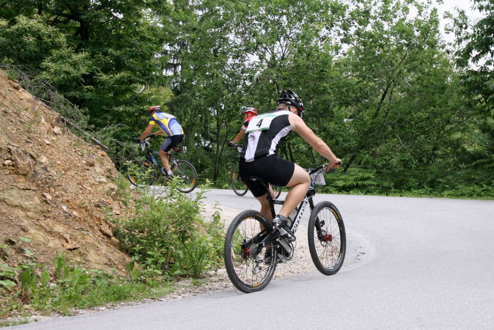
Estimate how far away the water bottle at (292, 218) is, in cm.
642.2
